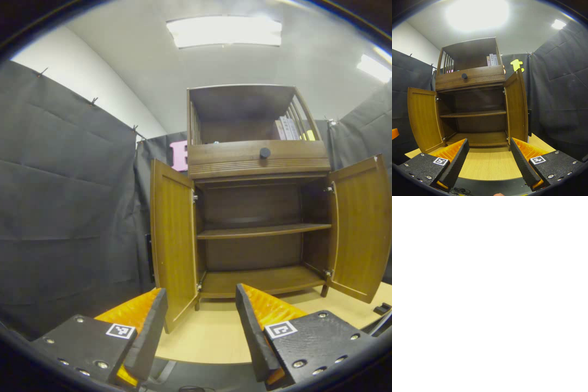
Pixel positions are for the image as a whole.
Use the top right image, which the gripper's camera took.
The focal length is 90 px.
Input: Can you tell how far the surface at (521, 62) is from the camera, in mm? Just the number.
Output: 1342
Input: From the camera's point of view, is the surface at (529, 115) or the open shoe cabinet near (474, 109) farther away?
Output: open shoe cabinet near (474, 109)
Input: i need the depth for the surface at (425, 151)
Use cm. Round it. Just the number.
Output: 37
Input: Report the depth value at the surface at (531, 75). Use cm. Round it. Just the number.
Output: 125
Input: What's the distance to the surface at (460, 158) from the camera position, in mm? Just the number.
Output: 87
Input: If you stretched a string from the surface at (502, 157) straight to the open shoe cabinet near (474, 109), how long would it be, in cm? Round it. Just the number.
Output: 63
